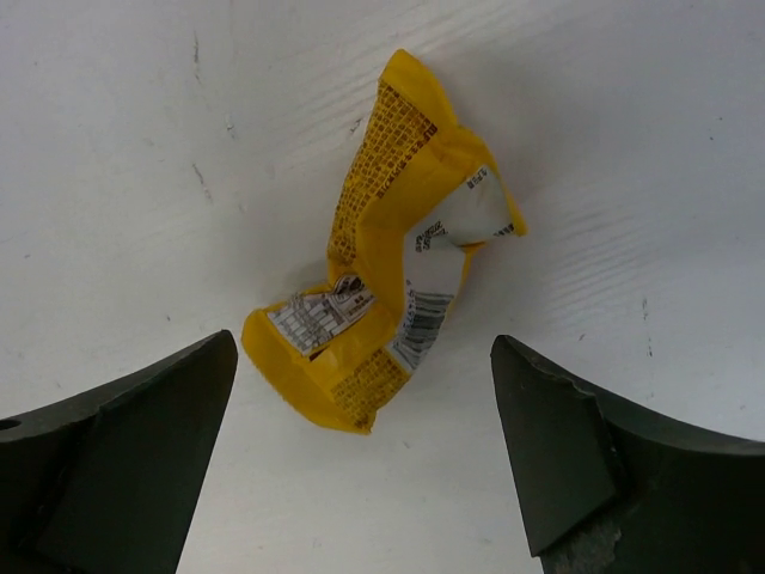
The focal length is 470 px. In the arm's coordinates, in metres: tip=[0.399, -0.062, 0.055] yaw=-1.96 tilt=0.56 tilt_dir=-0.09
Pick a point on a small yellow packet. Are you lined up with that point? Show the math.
Small yellow packet: pixel (426, 197)
Where the gripper would land: (368, 335)
Gap right in the picture ≈ 0.017 m
Gap up in the picture ≈ 0.046 m
Picture right, in the arm's axes = (cos(yaw), sin(yaw)) = (cos(-1.96), sin(-1.96)) = (-0.379, -0.925)
Picture up, in the arm's axes = (-sin(yaw), cos(yaw)) = (0.925, -0.379)
Move = gap right * picture right + gap up * picture up = 0.017 * (-0.379, -0.925) + 0.046 * (0.925, -0.379) = (0.036, -0.033) m
New position = tip + move = (0.399, -0.062) + (0.036, -0.033) = (0.435, -0.095) m
Length of the move = sqrt(0.036^2 + (-0.033)^2) = 0.049 m
Lined up (within 0.02 m)? 0.049 >= 0.02, so no
